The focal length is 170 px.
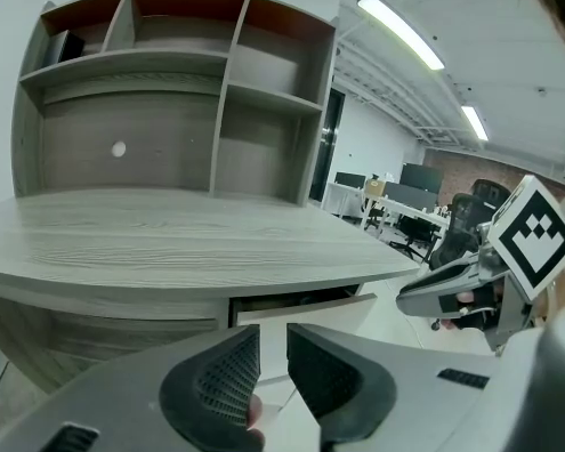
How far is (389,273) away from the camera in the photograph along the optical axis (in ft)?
0.648

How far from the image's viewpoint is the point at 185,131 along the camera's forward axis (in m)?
0.419

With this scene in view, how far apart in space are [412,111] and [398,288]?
3.917 m

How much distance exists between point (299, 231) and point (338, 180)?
10.959ft

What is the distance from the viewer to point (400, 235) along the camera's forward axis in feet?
9.975

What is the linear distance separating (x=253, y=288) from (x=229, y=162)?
455 millimetres

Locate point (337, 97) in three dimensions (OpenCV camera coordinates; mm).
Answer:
(1117, -2630, 3062)

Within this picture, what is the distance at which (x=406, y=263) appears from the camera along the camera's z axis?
0.240 meters

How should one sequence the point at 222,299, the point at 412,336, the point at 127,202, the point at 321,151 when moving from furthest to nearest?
the point at 321,151 → the point at 412,336 → the point at 127,202 → the point at 222,299

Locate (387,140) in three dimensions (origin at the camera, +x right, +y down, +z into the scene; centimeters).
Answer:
(254.0, -210.5, 369.0)

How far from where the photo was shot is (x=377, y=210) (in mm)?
3268

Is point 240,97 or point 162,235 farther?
point 240,97

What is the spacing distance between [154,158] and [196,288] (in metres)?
0.490

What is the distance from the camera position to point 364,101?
10.234 feet

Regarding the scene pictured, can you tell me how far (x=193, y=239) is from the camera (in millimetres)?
181

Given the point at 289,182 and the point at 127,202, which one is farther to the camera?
the point at 289,182

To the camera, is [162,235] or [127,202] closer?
[162,235]

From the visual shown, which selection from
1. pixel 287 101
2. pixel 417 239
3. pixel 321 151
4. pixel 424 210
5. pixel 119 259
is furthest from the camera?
pixel 321 151

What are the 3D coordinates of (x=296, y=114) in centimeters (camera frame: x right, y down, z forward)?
(4.2, -33.0, 47.1)

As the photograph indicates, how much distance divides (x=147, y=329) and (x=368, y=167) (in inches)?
175.71

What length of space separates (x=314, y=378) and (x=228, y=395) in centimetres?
5.2

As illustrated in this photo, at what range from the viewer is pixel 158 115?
1.228 ft

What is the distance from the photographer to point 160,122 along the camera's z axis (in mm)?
384
